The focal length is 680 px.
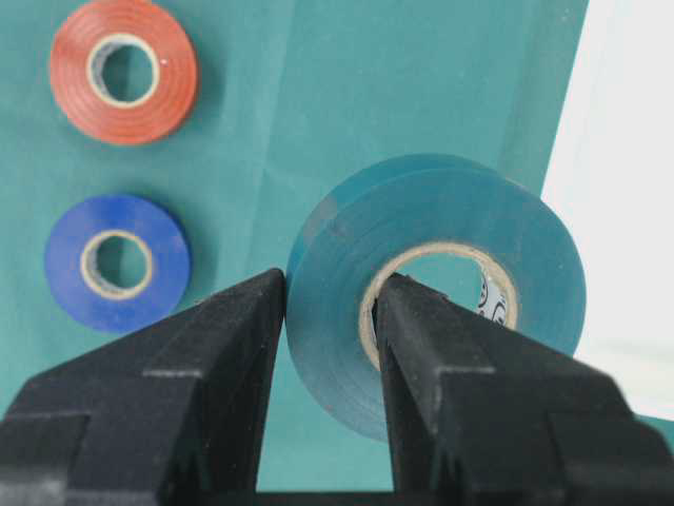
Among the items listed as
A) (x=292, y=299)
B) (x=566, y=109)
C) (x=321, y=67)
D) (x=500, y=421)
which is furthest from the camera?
(x=321, y=67)

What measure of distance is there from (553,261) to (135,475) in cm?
10.4

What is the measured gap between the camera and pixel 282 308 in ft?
0.501

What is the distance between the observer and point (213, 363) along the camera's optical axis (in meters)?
0.095

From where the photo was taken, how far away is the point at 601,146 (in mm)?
379

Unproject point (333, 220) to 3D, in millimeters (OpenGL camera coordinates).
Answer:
(0, 9, -142)

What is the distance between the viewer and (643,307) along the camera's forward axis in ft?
1.299

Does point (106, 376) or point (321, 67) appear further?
point (321, 67)

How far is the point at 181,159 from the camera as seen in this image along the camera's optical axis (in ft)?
1.201

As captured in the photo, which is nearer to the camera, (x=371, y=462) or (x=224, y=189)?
(x=224, y=189)

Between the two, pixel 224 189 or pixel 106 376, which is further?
pixel 224 189

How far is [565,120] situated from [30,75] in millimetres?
273

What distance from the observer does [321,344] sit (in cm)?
15.1

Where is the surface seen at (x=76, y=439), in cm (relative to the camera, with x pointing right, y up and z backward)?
(-3.0, -2.0, -7.8)

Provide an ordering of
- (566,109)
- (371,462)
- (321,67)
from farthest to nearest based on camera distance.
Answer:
1. (371,462)
2. (321,67)
3. (566,109)

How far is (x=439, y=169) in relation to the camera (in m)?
0.142

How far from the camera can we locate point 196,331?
0.106 meters

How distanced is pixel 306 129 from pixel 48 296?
0.167 meters

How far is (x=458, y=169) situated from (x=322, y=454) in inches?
11.38

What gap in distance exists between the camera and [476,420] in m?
0.079

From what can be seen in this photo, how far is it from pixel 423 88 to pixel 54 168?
201mm

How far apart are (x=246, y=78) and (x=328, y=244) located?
24.1 cm

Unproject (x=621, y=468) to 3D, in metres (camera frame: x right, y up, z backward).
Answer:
(0.031, -0.022, -0.073)
